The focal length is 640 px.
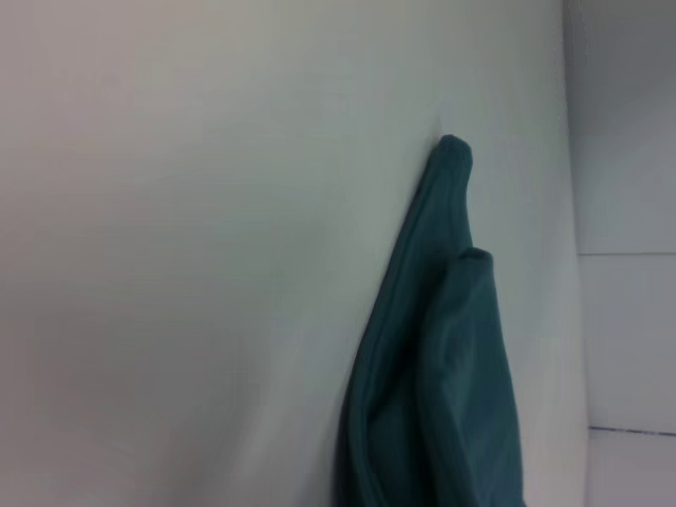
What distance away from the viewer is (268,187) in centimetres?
15.8

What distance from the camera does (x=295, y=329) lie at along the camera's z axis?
17.0 centimetres

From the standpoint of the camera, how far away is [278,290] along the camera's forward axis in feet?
0.532

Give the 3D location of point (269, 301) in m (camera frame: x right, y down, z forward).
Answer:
(-0.015, 0.011, 0.158)

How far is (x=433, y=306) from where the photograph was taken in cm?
25.0

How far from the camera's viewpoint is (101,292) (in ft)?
0.355

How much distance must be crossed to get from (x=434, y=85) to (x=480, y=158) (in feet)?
0.323

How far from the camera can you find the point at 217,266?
138mm

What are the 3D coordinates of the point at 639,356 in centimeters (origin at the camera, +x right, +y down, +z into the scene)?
(50.7, 16.2, 106.8)

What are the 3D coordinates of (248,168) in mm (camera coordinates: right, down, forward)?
(-19, -21, 150)

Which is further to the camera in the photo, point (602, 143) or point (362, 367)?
point (602, 143)

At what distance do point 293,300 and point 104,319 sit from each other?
2.63 inches

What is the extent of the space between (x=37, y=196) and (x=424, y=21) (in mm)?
224

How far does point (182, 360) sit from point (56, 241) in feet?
0.124

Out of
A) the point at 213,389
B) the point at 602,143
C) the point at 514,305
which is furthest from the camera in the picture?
the point at 602,143

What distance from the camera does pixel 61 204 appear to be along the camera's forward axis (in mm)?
101

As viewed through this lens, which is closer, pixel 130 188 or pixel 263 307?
pixel 130 188

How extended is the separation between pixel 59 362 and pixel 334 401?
0.342ft

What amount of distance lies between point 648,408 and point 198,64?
118.3 cm

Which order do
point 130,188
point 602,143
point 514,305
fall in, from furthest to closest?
point 602,143 → point 514,305 → point 130,188

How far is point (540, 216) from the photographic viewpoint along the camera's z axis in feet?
2.042

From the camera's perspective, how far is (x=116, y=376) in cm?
11.1

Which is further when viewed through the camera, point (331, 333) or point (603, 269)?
point (603, 269)
